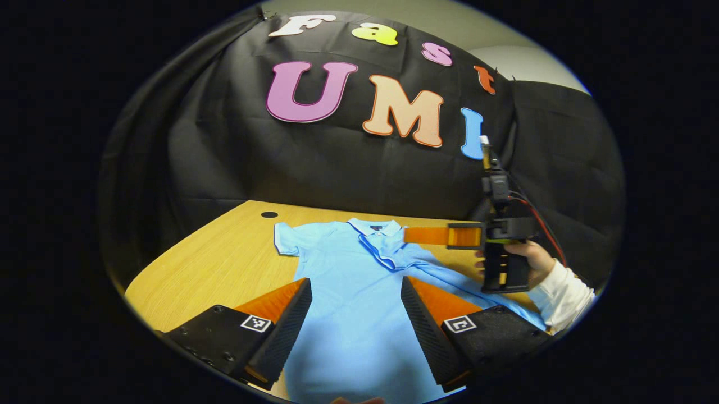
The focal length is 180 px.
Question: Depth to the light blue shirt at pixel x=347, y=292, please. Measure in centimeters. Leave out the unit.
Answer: 24.4

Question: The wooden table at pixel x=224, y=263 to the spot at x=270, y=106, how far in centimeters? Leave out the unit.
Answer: 58.3

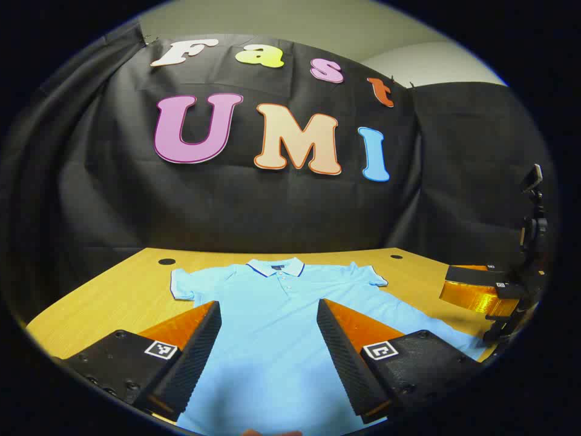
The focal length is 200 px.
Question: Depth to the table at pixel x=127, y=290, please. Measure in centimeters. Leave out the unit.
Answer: 26.4

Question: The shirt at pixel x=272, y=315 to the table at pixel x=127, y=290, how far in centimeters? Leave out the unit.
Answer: 30.6

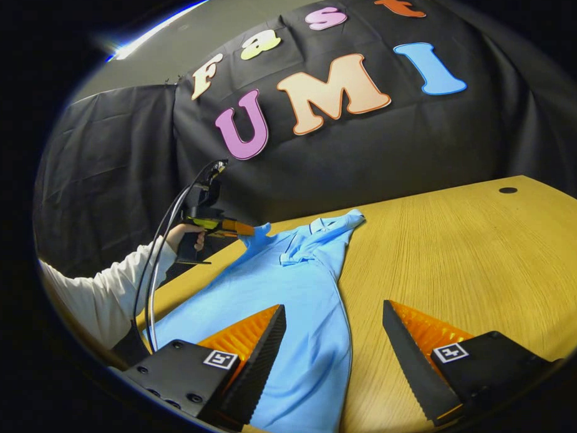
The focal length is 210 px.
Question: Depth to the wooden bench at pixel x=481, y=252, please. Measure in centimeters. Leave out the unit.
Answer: 18.1

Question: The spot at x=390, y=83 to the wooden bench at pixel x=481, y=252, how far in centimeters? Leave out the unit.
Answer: 62.6

